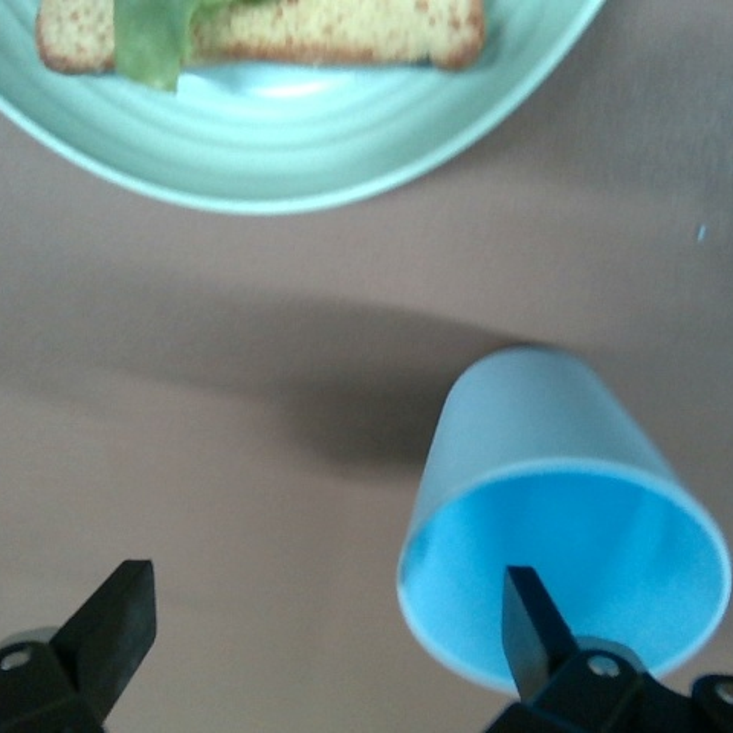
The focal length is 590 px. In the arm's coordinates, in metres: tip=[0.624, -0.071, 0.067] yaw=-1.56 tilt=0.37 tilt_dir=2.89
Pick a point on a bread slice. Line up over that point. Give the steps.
Bread slice: pixel (295, 31)
Going straight down, the gripper lands at: (357, 455)
Error right in the image ~ -0.008 m
Error up in the image ~ 0.140 m
Image right, in the arm's axes = (cos(yaw), sin(yaw)) = (cos(-1.56), sin(-1.56)) = (0.011, -1.000)
Image up, in the arm's axes = (-sin(yaw), cos(yaw)) = (1.000, 0.011)
Move = error right * image right + error up * image up = -0.008 * (0.011, -1.000) + 0.140 * (1.000, 0.011) = (0.140, 0.010) m
New position = tip + move = (0.624, -0.071) + (0.140, 0.010) = (0.764, -0.061) m
Length of the move = sqrt(0.140**2 + 0.010**2) = 0.140 m
Lined up before the move (within 0.02 m)? 0.140 >= 0.02, so no
